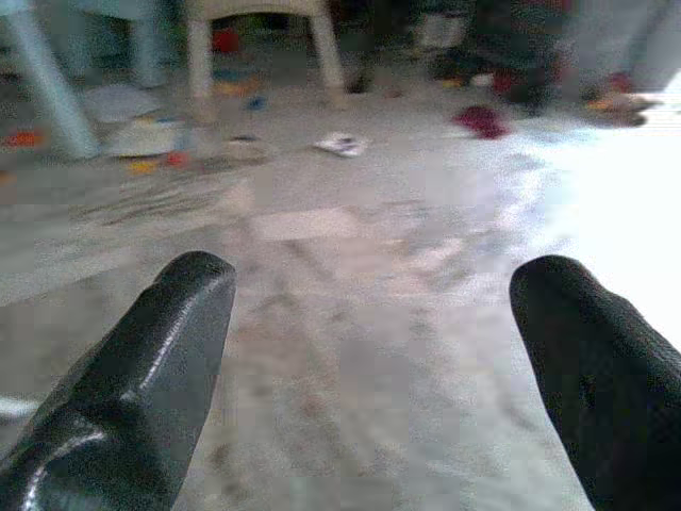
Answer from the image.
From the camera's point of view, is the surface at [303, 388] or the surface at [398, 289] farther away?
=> the surface at [398, 289]
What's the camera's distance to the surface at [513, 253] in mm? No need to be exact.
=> approx. 1205 mm
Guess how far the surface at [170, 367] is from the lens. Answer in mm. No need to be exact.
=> approx. 67 mm
